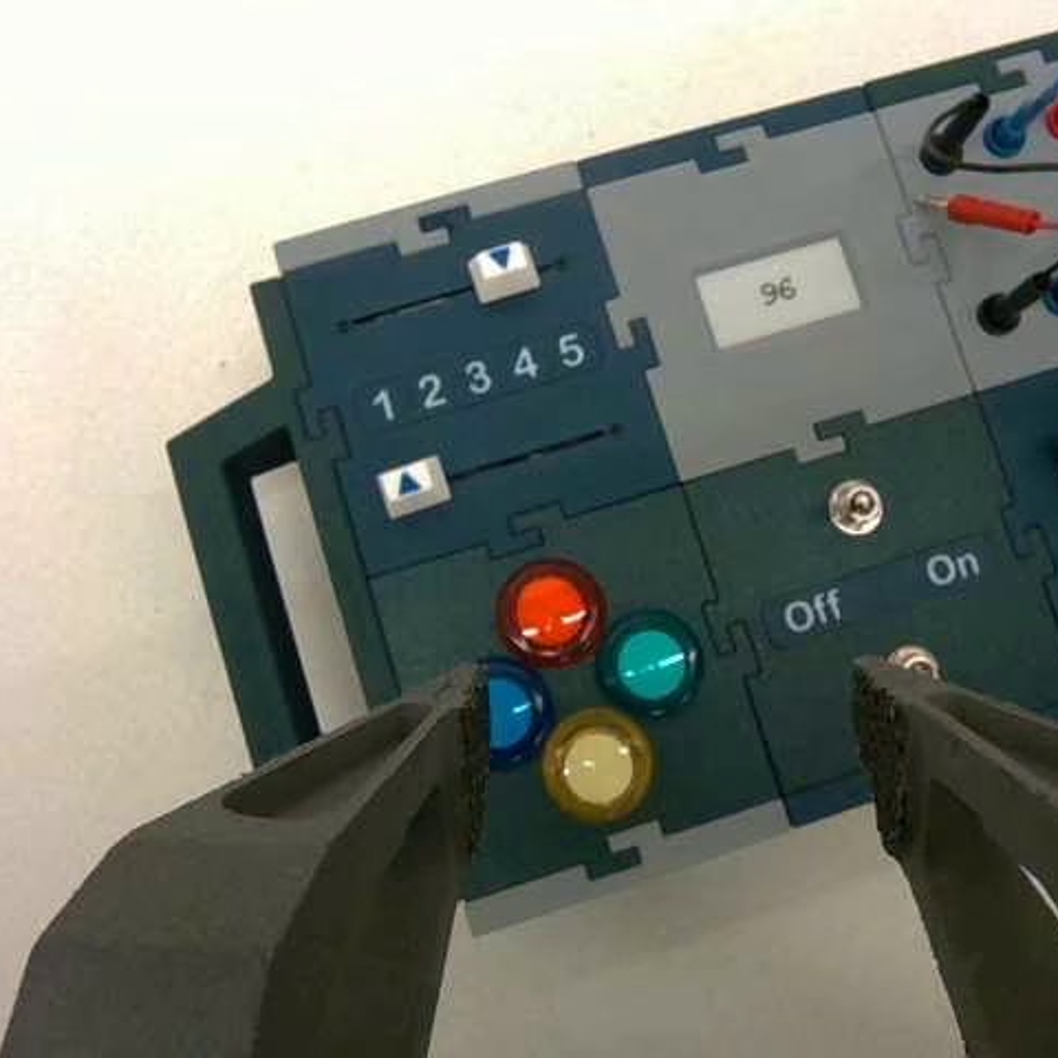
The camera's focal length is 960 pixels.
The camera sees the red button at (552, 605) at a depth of 28 cm.
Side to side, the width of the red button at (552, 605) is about 3 cm.
